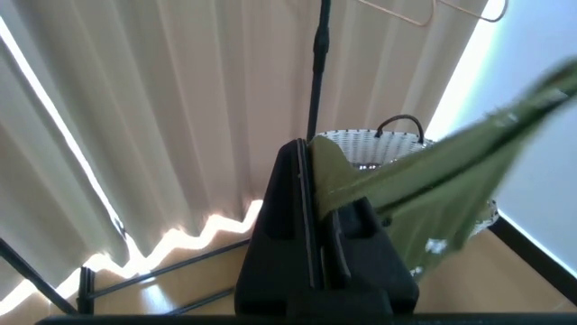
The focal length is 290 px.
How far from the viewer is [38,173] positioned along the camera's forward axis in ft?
2.54

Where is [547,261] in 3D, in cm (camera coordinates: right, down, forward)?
(104.5, 39.8, 117.1)

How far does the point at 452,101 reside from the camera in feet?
4.31

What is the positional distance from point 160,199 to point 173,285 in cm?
31.5

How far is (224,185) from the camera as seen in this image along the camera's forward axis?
3.379 feet

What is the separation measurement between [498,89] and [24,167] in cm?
160.3

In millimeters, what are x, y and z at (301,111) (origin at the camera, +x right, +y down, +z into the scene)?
(56, -167, 995)

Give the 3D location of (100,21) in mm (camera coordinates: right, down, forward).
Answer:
(-372, -283, 599)

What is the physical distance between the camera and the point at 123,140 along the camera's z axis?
0.79 meters

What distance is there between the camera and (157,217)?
3.347 ft

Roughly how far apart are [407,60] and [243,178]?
716 mm

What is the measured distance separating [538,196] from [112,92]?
1503 mm

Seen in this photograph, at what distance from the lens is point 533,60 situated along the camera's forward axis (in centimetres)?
105.2

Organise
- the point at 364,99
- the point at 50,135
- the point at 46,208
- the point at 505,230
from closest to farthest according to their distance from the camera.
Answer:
the point at 50,135
the point at 46,208
the point at 364,99
the point at 505,230

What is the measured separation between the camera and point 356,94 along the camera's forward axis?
1050mm

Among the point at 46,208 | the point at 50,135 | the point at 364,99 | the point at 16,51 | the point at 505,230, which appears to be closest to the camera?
the point at 16,51

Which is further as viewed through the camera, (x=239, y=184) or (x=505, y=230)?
(x=505, y=230)

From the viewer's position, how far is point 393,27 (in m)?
0.93

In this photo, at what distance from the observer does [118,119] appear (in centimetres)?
75.1

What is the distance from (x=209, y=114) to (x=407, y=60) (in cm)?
72.2

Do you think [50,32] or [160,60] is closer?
[50,32]

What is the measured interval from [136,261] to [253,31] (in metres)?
0.88

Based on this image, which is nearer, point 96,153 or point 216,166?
point 96,153
